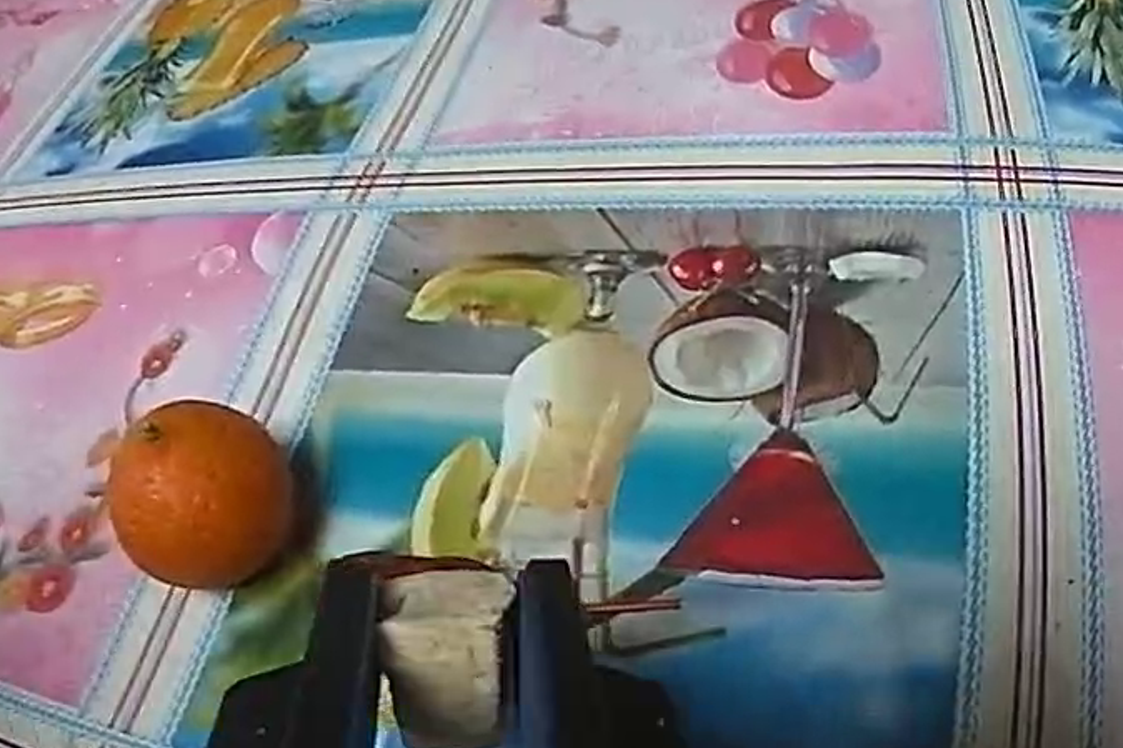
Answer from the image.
The real width of the orange is roughly 32 millimeters.
Measured from the camera, the orange is 164 millimeters away.
